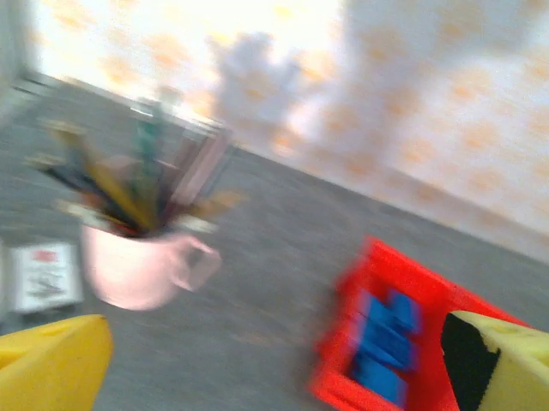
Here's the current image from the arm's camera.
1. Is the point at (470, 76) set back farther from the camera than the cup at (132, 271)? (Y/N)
Y
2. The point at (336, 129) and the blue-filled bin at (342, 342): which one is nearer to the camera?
The blue-filled bin at (342, 342), it seems.
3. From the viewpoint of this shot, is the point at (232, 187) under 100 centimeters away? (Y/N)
Y
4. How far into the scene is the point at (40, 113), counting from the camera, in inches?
The depth is 18.3 inches.
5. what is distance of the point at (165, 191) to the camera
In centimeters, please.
The point at (165, 191) sits about 28.8 centimeters away.
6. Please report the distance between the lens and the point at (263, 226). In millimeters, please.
The point at (263, 226) sits about 465 millimeters away.
